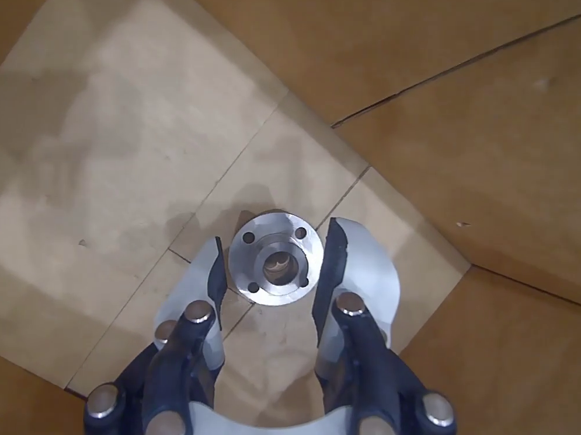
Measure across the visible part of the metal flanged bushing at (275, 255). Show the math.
Real span ~ 5.4 cm
Opposite edges: (265, 304), (284, 212)
Span in the image = sqrt((284 - 265)**2 + (304 - 212)**2) = 94 px
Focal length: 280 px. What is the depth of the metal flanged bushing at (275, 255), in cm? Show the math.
Depth = focal length * real span / span in the image = 280 * 5.4 / 94 = 16.1 cm
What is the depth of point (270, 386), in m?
0.19
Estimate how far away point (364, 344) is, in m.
0.08
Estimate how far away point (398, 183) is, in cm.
15.9
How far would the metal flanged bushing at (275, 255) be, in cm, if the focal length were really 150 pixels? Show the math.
Depth = focal length * real span / span in the image = 150 * 5.4 / 94 = 8.6 cm
